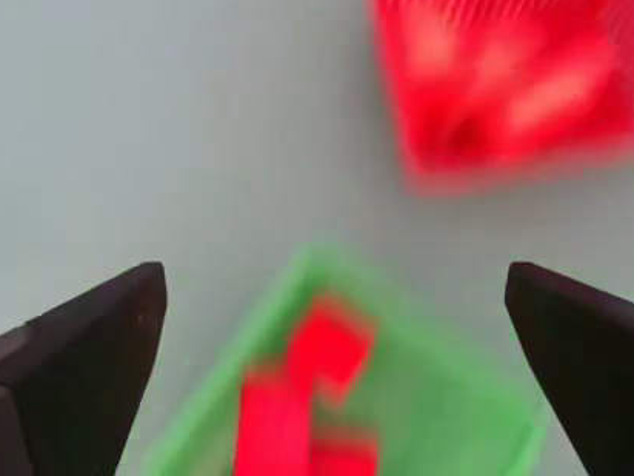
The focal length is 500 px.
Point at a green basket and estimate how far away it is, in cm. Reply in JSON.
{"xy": [457, 422], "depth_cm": 23.0}
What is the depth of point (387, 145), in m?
0.250
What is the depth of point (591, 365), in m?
0.080
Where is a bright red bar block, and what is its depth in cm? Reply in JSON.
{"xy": [330, 345], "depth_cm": 20.5}
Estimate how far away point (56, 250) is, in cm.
23.9
